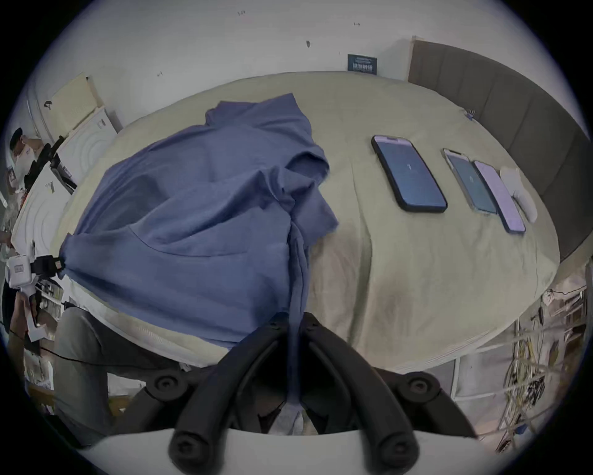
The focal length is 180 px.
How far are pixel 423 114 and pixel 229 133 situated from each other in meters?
0.448

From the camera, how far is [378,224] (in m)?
0.163

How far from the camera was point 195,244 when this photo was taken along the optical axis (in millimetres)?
159

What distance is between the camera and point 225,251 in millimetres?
157

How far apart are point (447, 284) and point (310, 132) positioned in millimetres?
272

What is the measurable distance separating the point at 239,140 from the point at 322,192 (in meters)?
0.162

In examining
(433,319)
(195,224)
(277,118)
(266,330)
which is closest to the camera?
(266,330)

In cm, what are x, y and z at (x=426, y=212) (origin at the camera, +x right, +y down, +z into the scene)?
(14.9, -2.9, 16.5)

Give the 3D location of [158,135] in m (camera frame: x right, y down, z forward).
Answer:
(-0.425, -0.314, 0.366)

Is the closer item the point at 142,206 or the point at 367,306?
the point at 367,306

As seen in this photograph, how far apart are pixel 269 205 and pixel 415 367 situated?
0.699 feet

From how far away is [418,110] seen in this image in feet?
0.976

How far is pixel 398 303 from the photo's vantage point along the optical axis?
0.126 meters

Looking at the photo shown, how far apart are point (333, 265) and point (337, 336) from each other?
0.252 ft

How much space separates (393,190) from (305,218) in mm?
114

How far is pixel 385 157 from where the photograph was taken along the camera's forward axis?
20.5 cm

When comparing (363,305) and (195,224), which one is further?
(195,224)

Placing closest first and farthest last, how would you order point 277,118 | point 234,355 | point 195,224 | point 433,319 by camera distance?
1. point 234,355
2. point 433,319
3. point 195,224
4. point 277,118

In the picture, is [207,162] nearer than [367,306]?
No

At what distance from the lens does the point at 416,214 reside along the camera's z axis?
0.542 feet

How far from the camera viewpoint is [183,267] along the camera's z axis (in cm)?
15.2

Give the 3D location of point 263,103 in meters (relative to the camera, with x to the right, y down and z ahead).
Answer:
(-0.070, -0.285, 0.299)

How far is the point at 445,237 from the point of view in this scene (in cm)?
14.8
